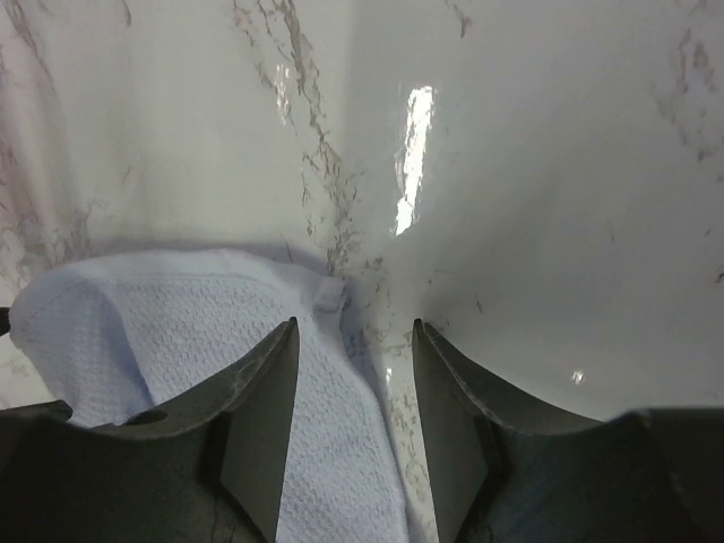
[request] Which one is closer up, pixel (341,28) or pixel (49,412)?
[reply] It looks like pixel (341,28) is nearer.
[request] Which one is closer up, pixel (293,329) or pixel (320,483)?
[reply] It looks like pixel (293,329) is nearer.
[request] Which one is closer up, pixel (192,91) or pixel (657,259)?
[reply] It looks like pixel (657,259) is nearer.
[request] Tell me how far into the scene pixel (438,199) sits, measured from the camera. Use centimetres.
[reply] Maybe 13.1 cm.
